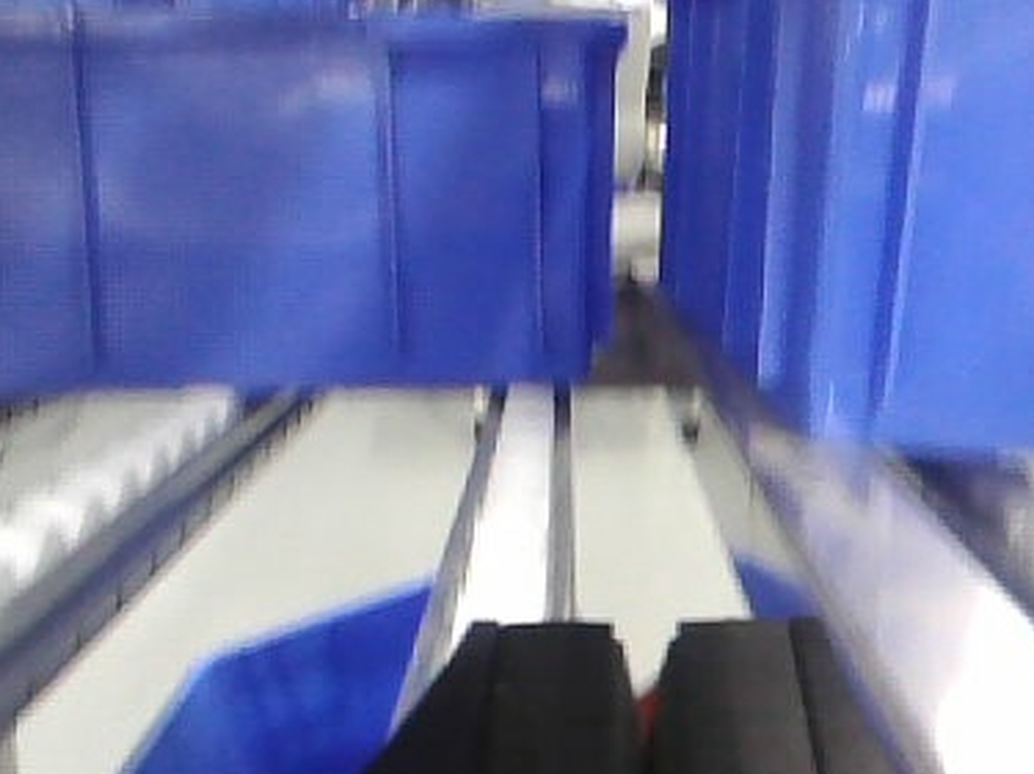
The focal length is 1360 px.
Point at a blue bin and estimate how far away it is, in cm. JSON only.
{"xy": [130, 196], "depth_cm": 60.3}
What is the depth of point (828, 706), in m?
0.095
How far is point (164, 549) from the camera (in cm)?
46.8
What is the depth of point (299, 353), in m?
0.629
